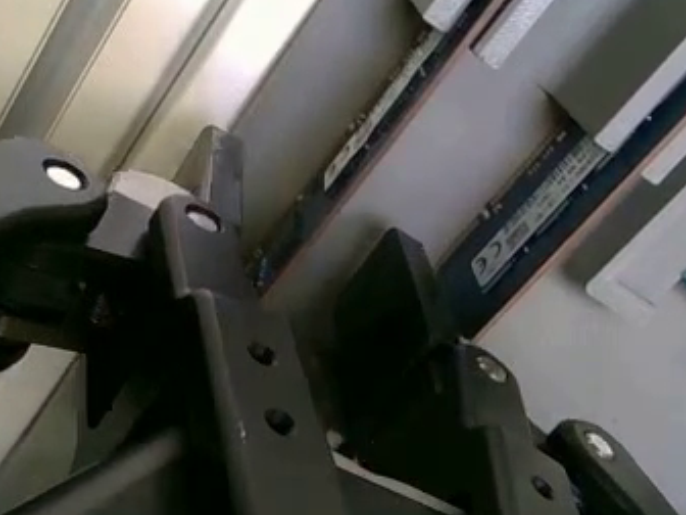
What's the 3D distance the spot at (297, 193) to the spot at (409, 70)?
(a) 0.038 meters
(b) 0.021 meters
(c) 0.127 meters
(d) 0.069 meters
Answer: a
From this vantage point, how far off is the spot at (409, 70)?
(a) 0.209 meters
(b) 0.135 meters
Answer: b
Between the spot at (403, 491) and the spot at (35, 158), what's the distance?
(a) 0.061 meters
(b) 0.033 meters
(c) 0.018 meters
Answer: a
